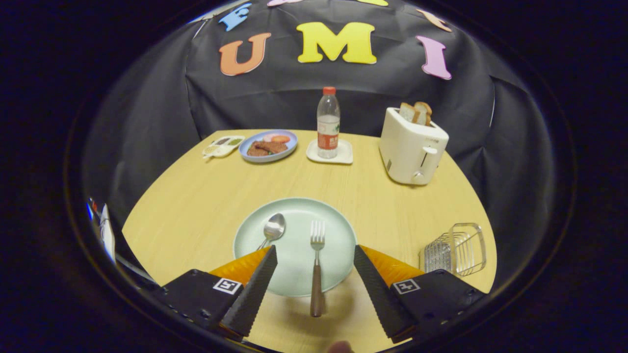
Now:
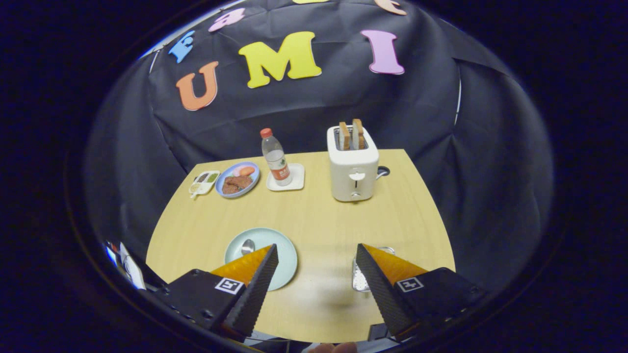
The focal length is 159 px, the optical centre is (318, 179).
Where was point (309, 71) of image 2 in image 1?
[364, 58]
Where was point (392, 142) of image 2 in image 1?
hidden
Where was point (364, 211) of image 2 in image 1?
[421, 197]
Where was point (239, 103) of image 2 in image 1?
[283, 74]
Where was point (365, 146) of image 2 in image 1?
[432, 126]
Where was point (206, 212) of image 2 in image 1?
[218, 175]
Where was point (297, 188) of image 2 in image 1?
[346, 162]
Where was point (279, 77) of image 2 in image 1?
[333, 57]
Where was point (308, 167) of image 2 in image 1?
[355, 146]
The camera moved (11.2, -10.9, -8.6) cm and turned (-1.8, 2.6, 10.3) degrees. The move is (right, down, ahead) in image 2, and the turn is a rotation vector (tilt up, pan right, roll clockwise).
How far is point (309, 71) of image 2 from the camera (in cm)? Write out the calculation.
Same point in image 1: (364, 58)
Lens distortion: too large to triangulate
Depth by eye ≈ 52.0 cm
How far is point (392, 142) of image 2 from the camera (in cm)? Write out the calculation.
Same point in image 1: hidden, so can't triangulate
Depth by eye ≈ 74.9 cm
